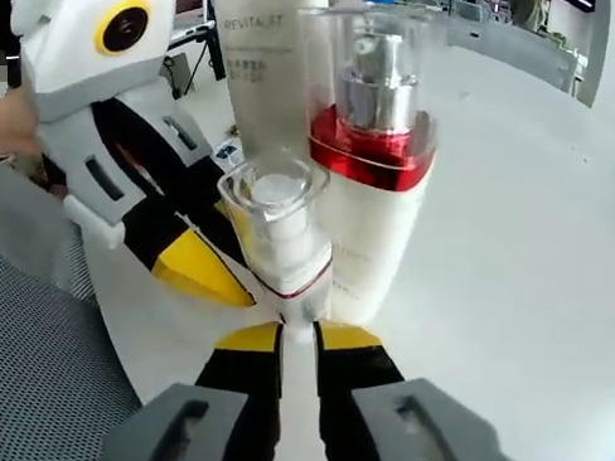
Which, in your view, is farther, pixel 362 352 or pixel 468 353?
pixel 468 353

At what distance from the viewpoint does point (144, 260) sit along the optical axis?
95mm

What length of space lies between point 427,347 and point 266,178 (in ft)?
0.482

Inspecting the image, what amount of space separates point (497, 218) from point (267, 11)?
0.246 meters

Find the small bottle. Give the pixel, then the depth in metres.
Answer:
(280, 231), 0.076 metres

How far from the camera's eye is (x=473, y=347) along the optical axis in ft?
0.465

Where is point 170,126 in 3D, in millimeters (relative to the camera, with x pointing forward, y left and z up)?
(119, 73, 54)

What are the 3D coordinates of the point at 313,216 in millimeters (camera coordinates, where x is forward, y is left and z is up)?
(83, -2, 5)

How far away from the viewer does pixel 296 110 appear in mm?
86

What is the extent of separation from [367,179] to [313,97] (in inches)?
1.34

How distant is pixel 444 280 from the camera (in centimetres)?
17.6

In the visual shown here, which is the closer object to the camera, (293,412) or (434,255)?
(293,412)

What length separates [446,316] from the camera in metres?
0.159

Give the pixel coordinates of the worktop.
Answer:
(529, 255)

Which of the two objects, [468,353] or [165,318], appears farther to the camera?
[165,318]

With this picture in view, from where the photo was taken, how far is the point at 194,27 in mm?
379

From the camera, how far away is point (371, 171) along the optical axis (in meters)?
0.070

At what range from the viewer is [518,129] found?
304mm

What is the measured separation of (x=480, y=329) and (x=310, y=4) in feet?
0.668
